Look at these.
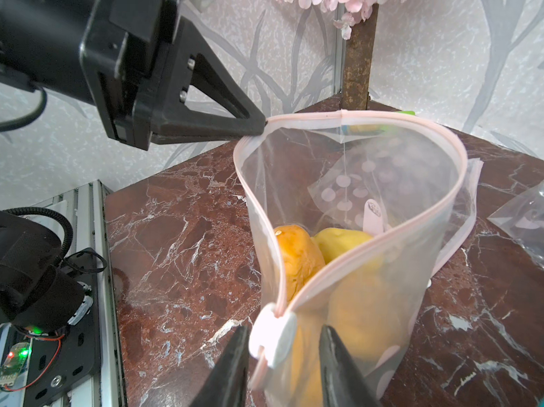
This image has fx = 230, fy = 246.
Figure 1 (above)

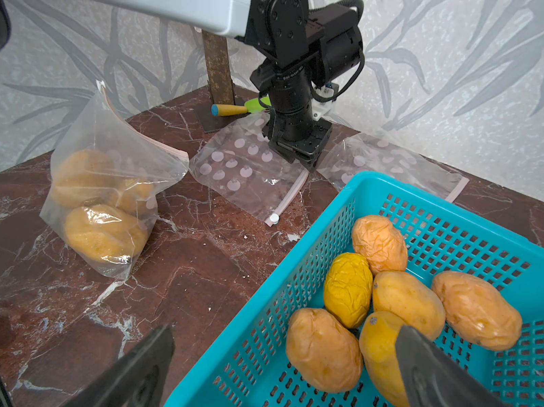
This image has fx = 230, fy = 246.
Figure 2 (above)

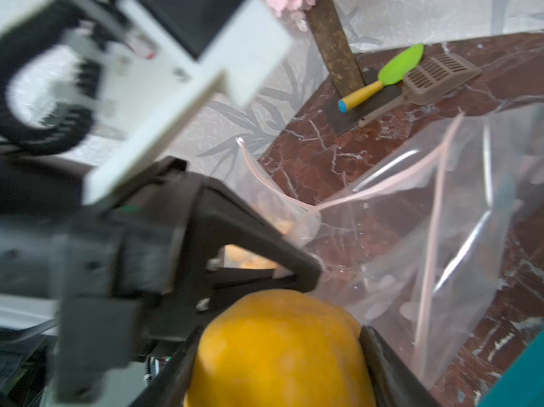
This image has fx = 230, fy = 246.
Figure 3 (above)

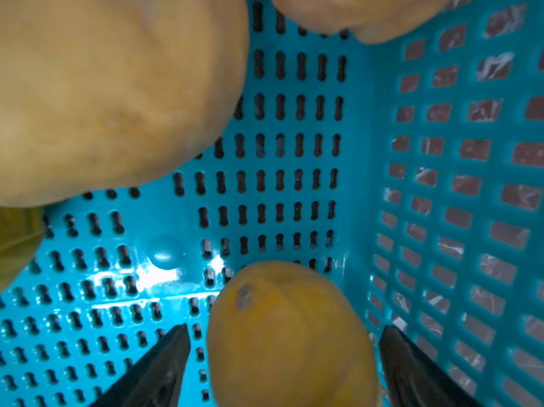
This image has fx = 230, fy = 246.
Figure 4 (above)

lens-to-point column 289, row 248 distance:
11.8 centimeters
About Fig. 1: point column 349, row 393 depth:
6.0 centimeters
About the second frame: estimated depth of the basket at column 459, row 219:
27.2 centimeters
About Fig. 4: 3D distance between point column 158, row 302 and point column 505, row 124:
14.9 centimeters
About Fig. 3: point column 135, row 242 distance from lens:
6.7 centimeters
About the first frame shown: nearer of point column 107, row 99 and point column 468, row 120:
point column 107, row 99
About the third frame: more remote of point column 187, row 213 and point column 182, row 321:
point column 182, row 321
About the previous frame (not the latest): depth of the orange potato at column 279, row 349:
6.9 centimeters
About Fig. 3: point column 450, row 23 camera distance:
43.9 centimeters
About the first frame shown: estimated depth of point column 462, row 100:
48.2 centimeters
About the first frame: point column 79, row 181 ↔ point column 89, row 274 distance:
28.4 centimeters
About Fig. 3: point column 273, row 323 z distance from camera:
7.5 centimeters
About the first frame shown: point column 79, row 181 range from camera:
53.9 centimeters
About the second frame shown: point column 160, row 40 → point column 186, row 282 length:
65.7 centimeters
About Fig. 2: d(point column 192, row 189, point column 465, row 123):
57.8 centimeters
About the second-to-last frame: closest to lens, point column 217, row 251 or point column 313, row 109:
point column 217, row 251
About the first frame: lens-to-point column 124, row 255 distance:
38.4 centimeters
